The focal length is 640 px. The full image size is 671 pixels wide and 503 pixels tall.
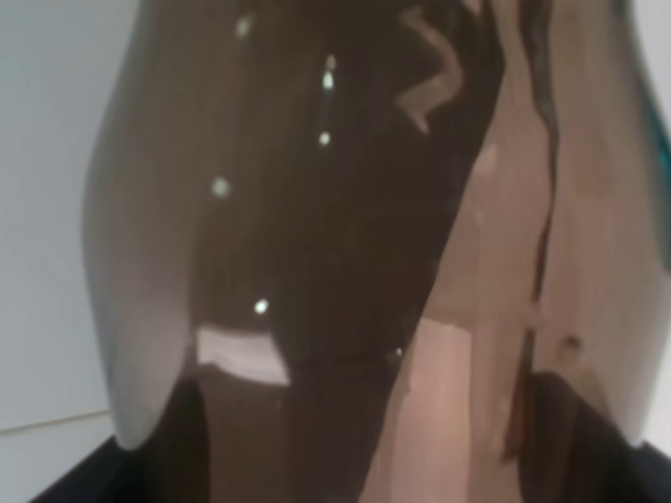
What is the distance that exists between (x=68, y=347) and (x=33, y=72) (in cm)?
16.5

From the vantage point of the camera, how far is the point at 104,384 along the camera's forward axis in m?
0.414

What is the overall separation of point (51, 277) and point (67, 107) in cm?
9.7

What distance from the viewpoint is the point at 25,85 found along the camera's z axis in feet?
1.005

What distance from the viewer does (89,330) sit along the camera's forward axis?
1.272ft

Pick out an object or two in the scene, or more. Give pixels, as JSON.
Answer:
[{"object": "bottle", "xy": [346, 262]}]

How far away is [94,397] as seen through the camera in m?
0.417

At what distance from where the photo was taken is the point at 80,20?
0.306 m

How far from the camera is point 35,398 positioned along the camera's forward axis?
39.1cm

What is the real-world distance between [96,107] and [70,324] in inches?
5.24

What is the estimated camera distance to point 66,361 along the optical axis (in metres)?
0.390

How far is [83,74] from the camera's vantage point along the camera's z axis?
1.037ft

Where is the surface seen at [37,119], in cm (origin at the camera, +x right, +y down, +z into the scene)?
(-14.6, -6.3, 31.6)

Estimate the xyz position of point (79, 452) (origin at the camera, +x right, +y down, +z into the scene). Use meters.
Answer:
(-0.172, 0.137, 0.434)
